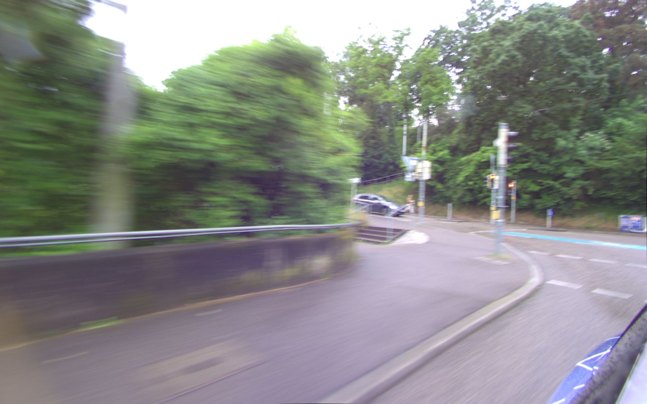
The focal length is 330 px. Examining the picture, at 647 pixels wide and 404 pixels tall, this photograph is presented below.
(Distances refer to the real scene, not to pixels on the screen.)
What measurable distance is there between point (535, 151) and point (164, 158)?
29.2 meters

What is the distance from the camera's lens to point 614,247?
34.6 ft

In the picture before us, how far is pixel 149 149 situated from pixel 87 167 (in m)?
0.89

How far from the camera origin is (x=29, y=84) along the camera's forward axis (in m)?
4.09

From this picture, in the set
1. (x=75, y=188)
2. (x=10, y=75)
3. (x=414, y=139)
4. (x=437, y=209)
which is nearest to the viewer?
(x=10, y=75)

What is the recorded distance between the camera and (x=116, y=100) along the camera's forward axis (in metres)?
4.15

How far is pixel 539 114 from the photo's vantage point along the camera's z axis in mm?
25670

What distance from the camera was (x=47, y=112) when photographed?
12.9 ft

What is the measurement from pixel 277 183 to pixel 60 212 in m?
3.40

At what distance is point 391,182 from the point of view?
129 feet

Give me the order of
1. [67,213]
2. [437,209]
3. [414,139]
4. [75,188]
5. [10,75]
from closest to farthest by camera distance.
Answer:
[10,75] < [75,188] < [67,213] < [437,209] < [414,139]

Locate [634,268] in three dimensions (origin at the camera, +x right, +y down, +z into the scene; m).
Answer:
(6.86, 1.46, 7.28)

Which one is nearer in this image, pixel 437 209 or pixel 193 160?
pixel 193 160

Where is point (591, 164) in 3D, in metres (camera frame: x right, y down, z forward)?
(19.04, -2.28, 23.36)

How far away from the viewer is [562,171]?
25942mm

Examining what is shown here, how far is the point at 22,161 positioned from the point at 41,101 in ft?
2.54

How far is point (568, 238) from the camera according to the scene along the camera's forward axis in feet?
42.8

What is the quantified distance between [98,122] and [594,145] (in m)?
31.6

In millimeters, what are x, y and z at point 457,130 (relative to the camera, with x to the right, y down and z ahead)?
(13335, -6296, 32341)

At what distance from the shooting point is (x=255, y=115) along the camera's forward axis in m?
4.60

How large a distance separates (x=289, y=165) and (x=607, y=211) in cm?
2857

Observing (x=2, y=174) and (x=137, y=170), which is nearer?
(x=2, y=174)

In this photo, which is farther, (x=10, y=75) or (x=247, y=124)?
(x=247, y=124)
